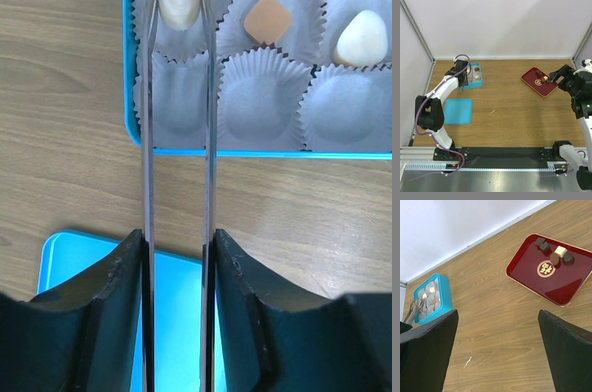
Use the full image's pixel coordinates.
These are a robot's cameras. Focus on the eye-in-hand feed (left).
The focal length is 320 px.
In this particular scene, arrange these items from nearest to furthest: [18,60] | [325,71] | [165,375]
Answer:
1. [325,71]
2. [18,60]
3. [165,375]

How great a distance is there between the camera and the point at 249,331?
7.1 cm

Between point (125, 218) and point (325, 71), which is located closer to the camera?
point (325, 71)

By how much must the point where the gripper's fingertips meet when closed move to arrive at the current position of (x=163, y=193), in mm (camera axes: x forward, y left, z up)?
(113, 18, 21)

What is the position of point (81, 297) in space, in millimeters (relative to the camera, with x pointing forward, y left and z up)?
(72, 27, -24)

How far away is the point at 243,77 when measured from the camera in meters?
0.227

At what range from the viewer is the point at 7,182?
276 mm

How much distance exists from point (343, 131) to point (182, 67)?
0.410 ft

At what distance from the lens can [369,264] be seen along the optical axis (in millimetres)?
253

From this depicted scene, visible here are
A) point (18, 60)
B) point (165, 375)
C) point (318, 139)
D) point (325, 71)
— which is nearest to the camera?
point (325, 71)

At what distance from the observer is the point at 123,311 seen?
0.093 metres

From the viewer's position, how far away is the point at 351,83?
22.8 cm

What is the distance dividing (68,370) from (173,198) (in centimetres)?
20.7

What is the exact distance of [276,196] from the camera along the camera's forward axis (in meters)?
0.253

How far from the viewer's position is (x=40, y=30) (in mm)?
252

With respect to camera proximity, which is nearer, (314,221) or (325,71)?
(325,71)

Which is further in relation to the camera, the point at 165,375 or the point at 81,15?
the point at 165,375

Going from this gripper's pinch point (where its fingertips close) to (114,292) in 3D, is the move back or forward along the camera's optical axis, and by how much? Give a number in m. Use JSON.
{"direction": "back", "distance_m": 0.069}

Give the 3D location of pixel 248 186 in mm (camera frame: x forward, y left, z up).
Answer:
(254, -41, 7)

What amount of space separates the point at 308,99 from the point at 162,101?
0.340 feet

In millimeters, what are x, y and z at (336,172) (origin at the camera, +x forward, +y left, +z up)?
(245, -106, 18)

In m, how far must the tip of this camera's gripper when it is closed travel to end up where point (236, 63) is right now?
0.130

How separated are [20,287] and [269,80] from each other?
0.925 ft

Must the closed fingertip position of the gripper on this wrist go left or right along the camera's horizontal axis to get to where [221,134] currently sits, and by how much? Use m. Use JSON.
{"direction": "right", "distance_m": 0.027}

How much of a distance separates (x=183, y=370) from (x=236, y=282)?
0.235 m

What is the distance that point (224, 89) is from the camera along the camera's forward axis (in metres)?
0.233

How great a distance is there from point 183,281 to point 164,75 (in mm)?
164
